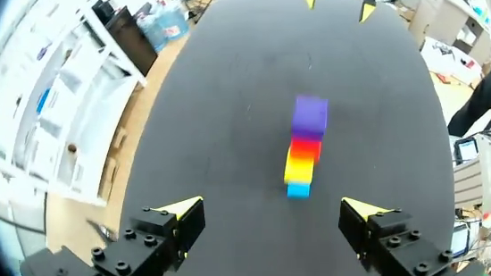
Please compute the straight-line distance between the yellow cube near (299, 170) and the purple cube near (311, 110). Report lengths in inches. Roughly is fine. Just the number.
3

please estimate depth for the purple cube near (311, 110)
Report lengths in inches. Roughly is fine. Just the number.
8

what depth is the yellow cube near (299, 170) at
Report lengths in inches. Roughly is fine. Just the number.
8

